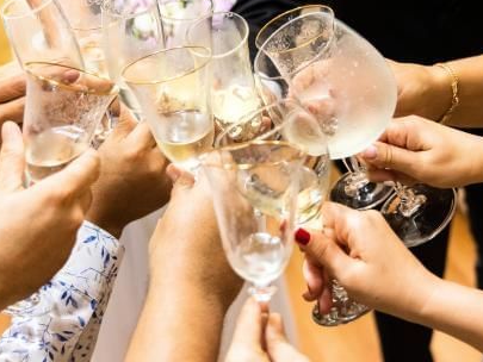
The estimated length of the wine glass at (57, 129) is 22 cm.
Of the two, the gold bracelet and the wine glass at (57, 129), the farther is the gold bracelet.
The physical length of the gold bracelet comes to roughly 6 cm.
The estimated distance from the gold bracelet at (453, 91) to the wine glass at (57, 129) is 48 cm.
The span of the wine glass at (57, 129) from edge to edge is 6 cm.
